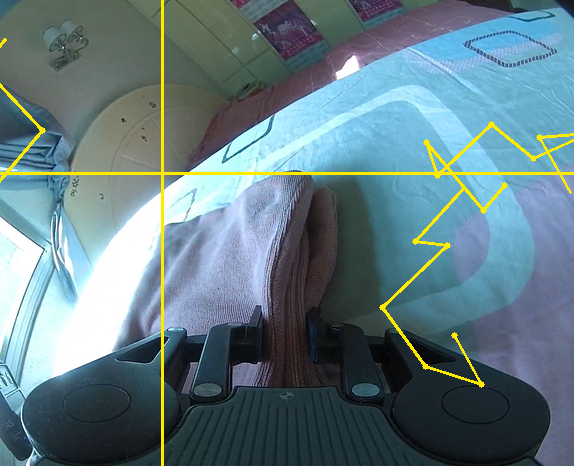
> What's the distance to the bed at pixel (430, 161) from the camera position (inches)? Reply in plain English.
About 6.9 inches from the camera.
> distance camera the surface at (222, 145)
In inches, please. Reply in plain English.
The surface at (222, 145) sits about 54.7 inches away.
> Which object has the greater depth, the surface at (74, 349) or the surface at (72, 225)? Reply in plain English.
The surface at (72, 225) is further away.
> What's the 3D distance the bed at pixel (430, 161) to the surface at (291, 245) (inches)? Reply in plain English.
Just about 5.0 inches.
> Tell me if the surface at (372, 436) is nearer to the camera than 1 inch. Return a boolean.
false
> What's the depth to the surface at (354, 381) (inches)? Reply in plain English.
Estimated at 2.3 inches.
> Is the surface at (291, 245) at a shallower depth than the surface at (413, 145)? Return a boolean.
true
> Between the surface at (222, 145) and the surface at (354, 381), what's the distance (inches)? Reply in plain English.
Around 58.0 inches, point to point.
